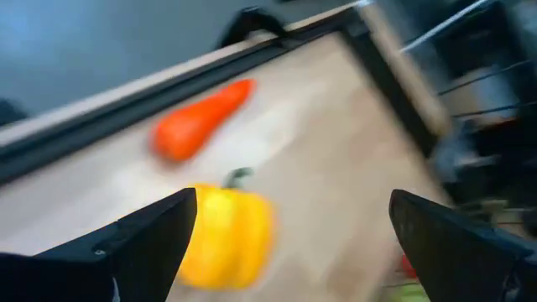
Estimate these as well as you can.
Query: Zoomed in at the bottom of this image and scrolling up, which of the orange carrot or the yellow pepper located at (232, 238) comes into view first?
Options: the yellow pepper | the orange carrot
Result: the yellow pepper
Query: Pushed sideways the short way to the frame's border, which border does the orange carrot hit, left or right?
Options: right | left
Result: left
Query: Could a small leftward step, from the camera's view, help line the gripper up with the orange carrot?
Options: yes | no
Result: yes
